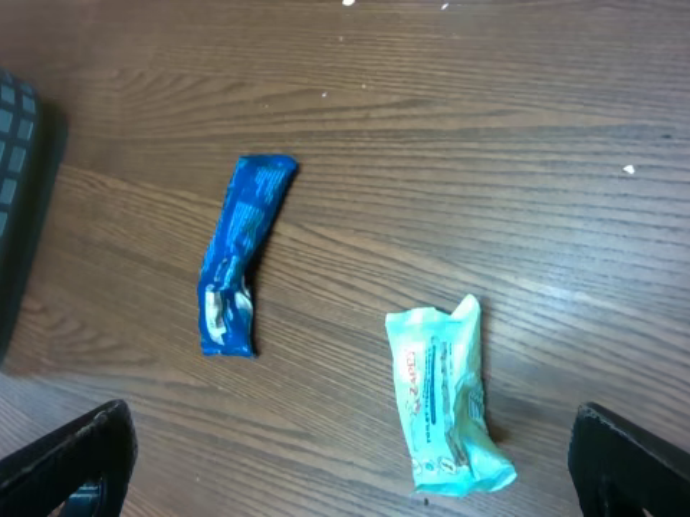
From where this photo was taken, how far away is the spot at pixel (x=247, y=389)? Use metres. 0.407 metres
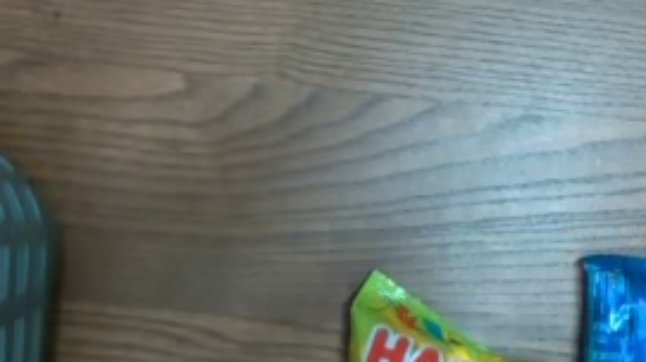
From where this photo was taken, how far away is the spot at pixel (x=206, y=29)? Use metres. 0.416 metres
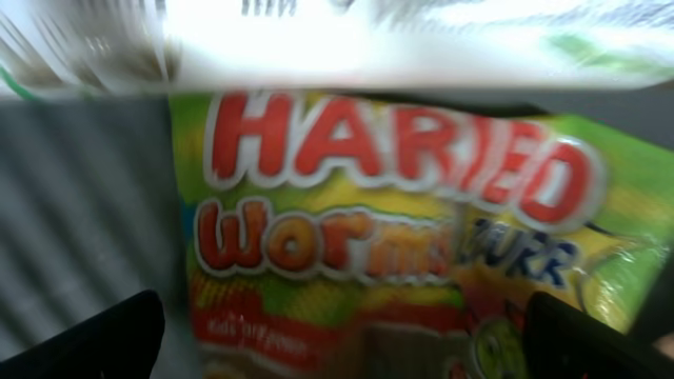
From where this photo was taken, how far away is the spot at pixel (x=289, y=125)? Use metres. 0.100 metres
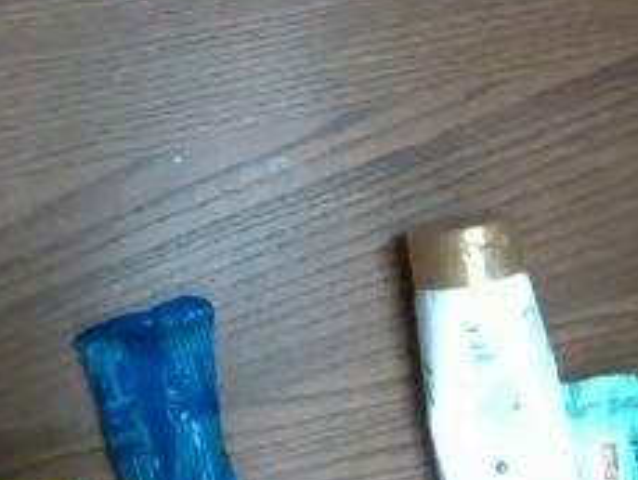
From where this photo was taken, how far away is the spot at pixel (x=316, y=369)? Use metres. 0.426 metres
